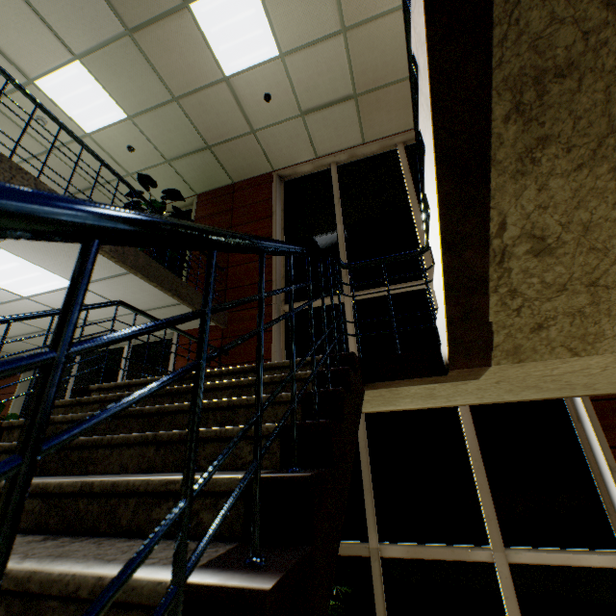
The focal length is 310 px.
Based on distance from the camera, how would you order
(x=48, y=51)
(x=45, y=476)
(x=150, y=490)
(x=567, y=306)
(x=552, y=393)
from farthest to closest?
(x=48, y=51) → (x=552, y=393) → (x=567, y=306) → (x=45, y=476) → (x=150, y=490)

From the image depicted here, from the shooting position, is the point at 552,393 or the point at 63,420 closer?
the point at 63,420

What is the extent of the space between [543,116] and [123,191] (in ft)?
26.9

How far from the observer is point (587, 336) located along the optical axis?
1.76m

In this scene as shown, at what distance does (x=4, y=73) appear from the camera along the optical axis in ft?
9.46

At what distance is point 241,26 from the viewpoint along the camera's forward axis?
14.8ft

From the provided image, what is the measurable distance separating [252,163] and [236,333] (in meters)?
3.77

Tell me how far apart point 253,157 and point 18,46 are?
3783mm

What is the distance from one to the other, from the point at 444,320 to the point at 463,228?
1.94 ft

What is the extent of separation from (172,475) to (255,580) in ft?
2.10

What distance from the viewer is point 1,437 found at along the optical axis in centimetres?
220

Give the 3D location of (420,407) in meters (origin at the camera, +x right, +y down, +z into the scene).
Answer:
(1.44, 1.28, 3.95)

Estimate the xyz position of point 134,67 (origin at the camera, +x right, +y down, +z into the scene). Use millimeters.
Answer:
(-2785, -3850, 4938)

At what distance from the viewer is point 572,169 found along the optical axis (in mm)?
1324

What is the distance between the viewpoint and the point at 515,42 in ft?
3.70

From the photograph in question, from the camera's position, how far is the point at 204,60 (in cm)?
488

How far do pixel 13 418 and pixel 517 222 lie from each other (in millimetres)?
7894

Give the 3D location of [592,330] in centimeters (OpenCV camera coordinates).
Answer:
(160, 13, 174)

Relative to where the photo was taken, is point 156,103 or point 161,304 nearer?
point 161,304

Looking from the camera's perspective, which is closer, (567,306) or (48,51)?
(567,306)

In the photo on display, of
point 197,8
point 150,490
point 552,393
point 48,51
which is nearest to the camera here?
point 150,490

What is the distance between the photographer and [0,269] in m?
3.79

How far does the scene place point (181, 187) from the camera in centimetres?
717
